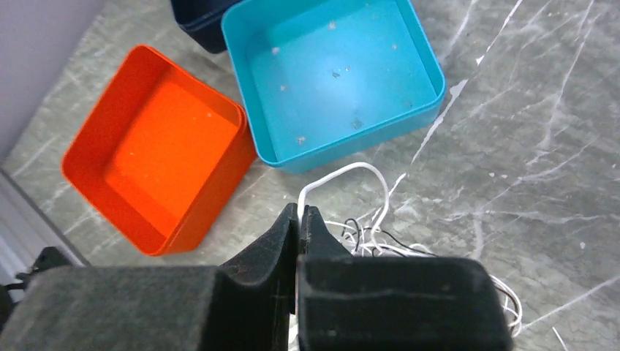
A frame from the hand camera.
the spot at (199, 189) distance from lens:
315 mm
point-to-point distance the spot at (605, 175)–the spot at (471, 157):
109 mm
Distance (the spot at (199, 189), the spot at (99, 164)):
200 mm
the spot at (14, 137) depth (from camera):
490 mm
deeper of the spot at (605, 175) and the spot at (143, 229):
The spot at (143, 229)
deeper of the spot at (99, 164) and the spot at (471, 157):
The spot at (99, 164)
camera range to the spot at (531, 259):
283 mm
